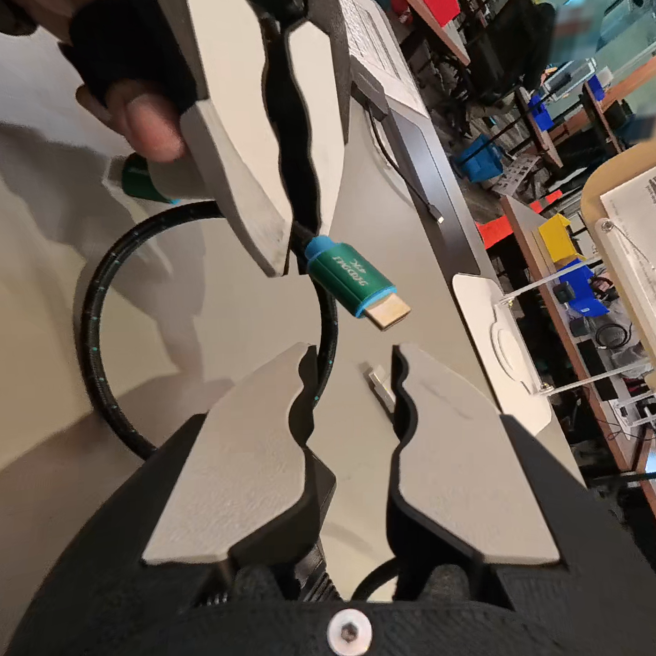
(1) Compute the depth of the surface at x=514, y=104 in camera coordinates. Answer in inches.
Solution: 152.9 inches
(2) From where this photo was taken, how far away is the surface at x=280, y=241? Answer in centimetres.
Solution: 14.3 centimetres
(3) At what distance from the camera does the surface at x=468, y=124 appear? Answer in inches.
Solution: 166.3 inches
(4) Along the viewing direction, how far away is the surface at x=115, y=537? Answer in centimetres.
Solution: 6.5 centimetres
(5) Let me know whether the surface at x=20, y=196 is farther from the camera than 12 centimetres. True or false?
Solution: true
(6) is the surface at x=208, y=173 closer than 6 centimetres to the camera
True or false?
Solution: false
